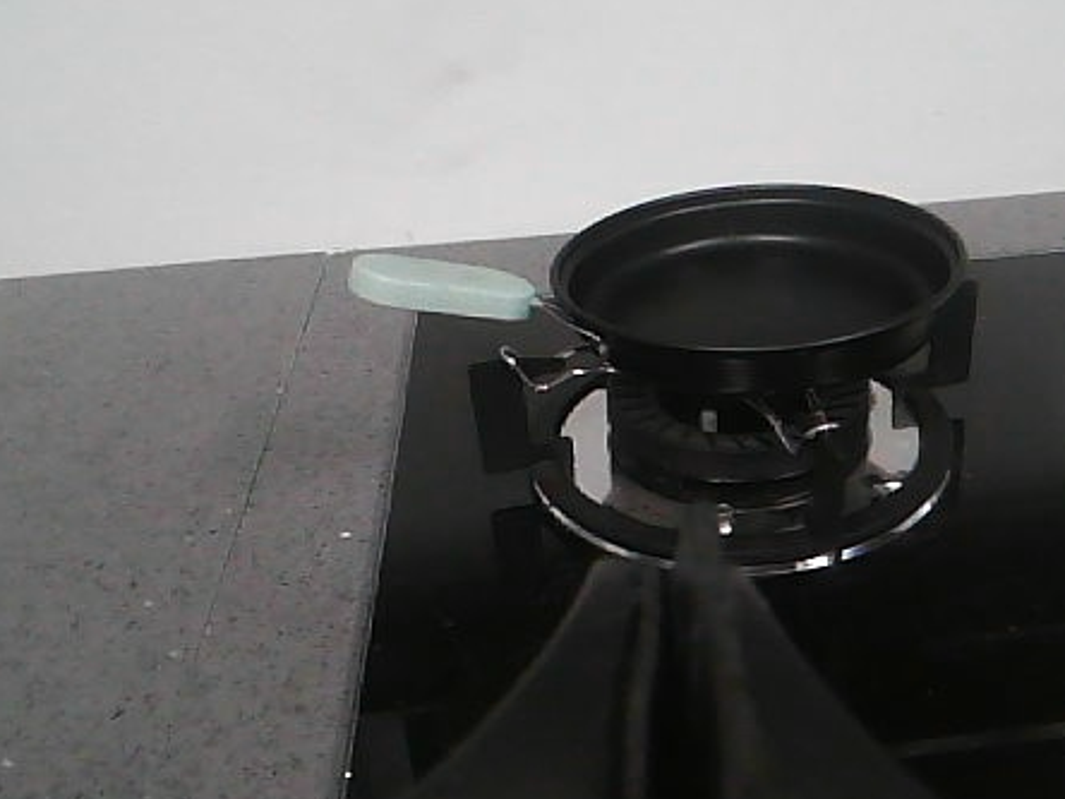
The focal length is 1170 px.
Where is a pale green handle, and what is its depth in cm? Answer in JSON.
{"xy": [399, 281], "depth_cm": 39.8}
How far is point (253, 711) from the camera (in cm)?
39.2
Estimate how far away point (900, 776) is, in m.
0.079
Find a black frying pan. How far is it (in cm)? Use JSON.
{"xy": [761, 286], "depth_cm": 51.4}
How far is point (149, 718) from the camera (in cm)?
39.1
